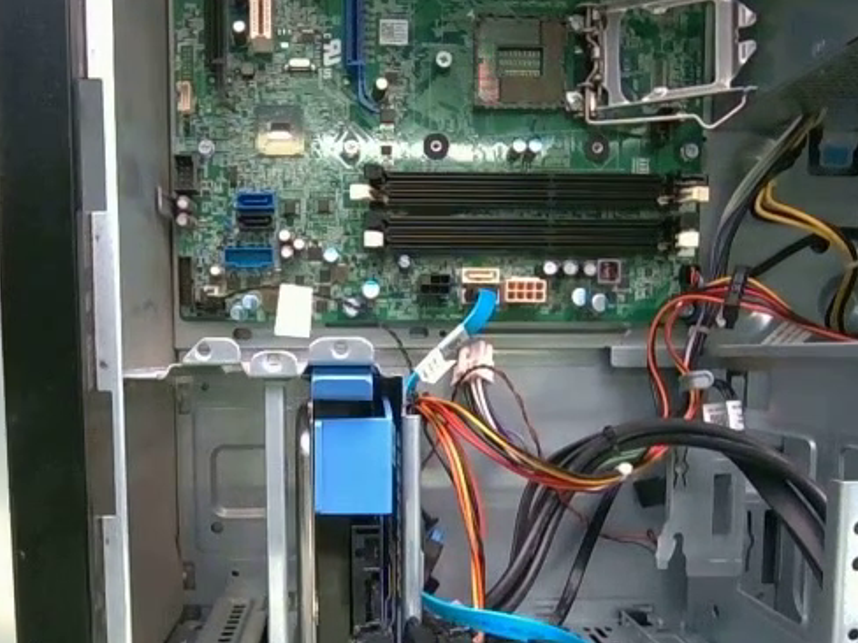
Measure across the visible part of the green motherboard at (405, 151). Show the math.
Real size ≈ 24.7 cm
Endpoints: (174, 151), (700, 151)
Apparent size = 700 - 174 = 526 px
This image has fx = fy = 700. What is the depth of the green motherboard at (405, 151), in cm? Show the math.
Distance from the camera = focal length × real size / apparent size = 700 × 24.7 / 526 = 32.9 cm
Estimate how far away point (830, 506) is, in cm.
19.3
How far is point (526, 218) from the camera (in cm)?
32.3
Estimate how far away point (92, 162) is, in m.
0.17
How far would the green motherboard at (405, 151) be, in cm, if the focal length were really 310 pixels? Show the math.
Distance from the camera = focal length × real size / apparent size = 310 × 24.7 / 526 = 14.6 cm
